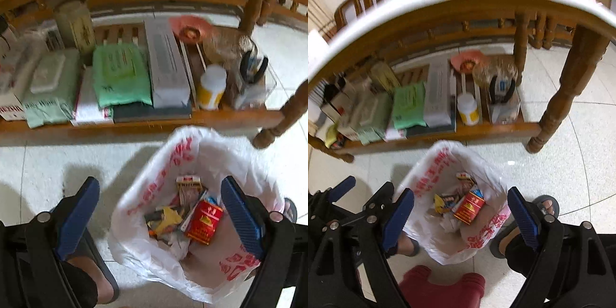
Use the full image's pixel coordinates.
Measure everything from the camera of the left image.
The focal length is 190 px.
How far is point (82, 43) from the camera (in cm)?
37.8
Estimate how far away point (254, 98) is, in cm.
35.8
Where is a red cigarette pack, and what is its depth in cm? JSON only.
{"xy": [205, 222], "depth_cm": 35.3}
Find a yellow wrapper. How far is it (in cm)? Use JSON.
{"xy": [169, 217], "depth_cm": 32.8}
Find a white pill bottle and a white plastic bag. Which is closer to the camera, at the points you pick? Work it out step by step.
White pill bottle: pixel (212, 88), depth ≈ 32.4 cm
White plastic bag: pixel (226, 152), depth ≈ 28.9 cm
Comparison: 28.9 < 32.4
Closer: white plastic bag
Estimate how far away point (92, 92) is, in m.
0.37
